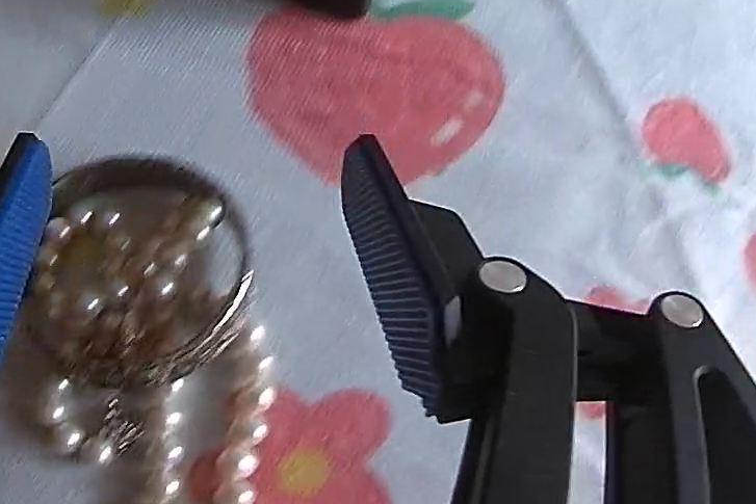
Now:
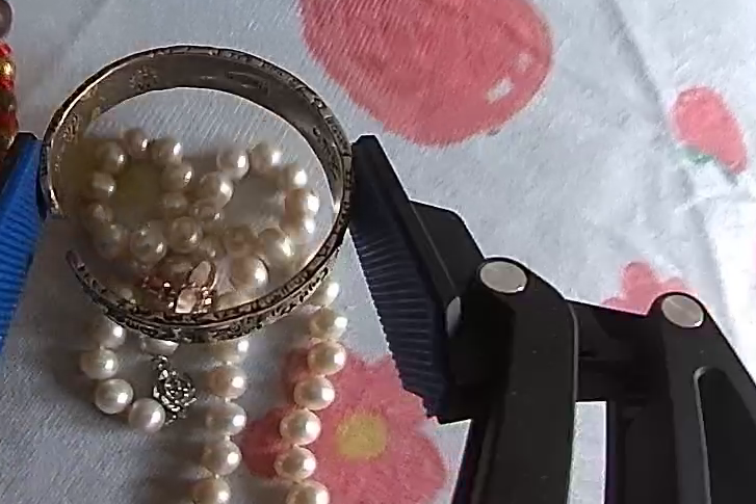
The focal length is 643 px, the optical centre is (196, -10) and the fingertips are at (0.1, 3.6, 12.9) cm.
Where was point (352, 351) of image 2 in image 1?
[286, 389]
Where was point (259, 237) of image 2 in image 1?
[189, 290]
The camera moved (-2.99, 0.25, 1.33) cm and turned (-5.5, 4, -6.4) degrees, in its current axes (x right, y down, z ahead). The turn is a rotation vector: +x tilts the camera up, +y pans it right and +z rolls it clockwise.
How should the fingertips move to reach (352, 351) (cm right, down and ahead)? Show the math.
In image 1: (286, 389)
Lens distortion: too large to triangulate
Depth ≈ 11.8 cm
Right of the camera ≈ 3.3 cm
Down from the camera ≈ 7.7 cm
Offset = (right, down, depth) − fingertips = (3.3, 7.7, 11.8) − (0.1, 3.6, 12.9) = (3.2, 4.1, -1.1) cm
Between the fingers? no
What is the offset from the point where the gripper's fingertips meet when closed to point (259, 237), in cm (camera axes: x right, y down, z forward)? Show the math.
In image 1: (189, 290)
Lens distortion: significant, but it mostly cancels in the depth
Corrected for the turn = (189, 290) rotated by (5.5, -4, 6.4) degrees = (116, 214)
Disparity in x = 116 − 259 = -143 px
Pixels from centre = 116 − 196 = -80 px
Depth = (focal length × move right − pixels from centre × move ahead) / disparity = (643 × (-2.99) − (-80) × 1.33) / (-143) = (-1922.57 − (-106.4)) / (-143) = -1816.17 / (-143) = 12.7 cm
Right of the camera ≈ 1.3 cm
Down from the camera ≈ 5.2 cm
Offset = (right, down, depth) − fingertips = (1.3, 5.2, 12.7) − (0.1, 3.6, 12.9) = (1.2, 1.6, -0.2) cm
Between the fingers? maybe
